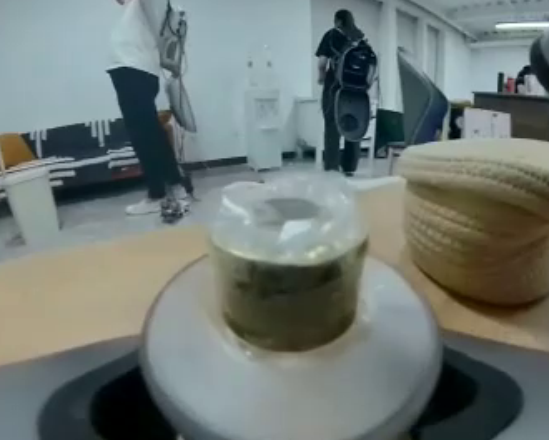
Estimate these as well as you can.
the surface at x=473, y=242 camera range = 12.6 centimeters
nearer item, the surface at x=461, y=327 vs the surface at x=207, y=167 = the surface at x=461, y=327
the mat at x=499, y=212 compared to the surface at x=281, y=44, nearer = the mat at x=499, y=212
the surface at x=102, y=199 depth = 192.3 centimeters
camera proximity the surface at x=448, y=174 vs the surface at x=173, y=77 = the surface at x=448, y=174
